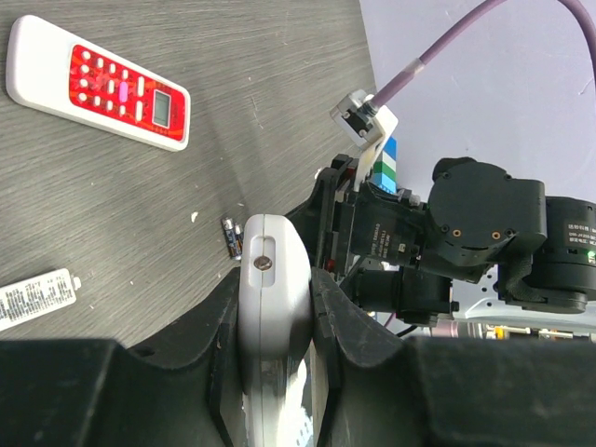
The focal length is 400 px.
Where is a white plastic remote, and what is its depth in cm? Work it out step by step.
Position in the image: (69, 79)
Edge pixels: (8, 50), (187, 135)
Apparent size = √((187 - 8)² + (135 - 50)²) = 198 px
Physical size ≈ 13.2 cm
Depth = focal length × physical size / apparent size = 400 × 13.2 / 198 = 26.7 cm
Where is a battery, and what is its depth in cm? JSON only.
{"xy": [231, 242], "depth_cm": 39.2}
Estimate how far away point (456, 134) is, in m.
0.725
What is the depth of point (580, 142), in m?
0.641
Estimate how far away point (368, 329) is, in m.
0.086
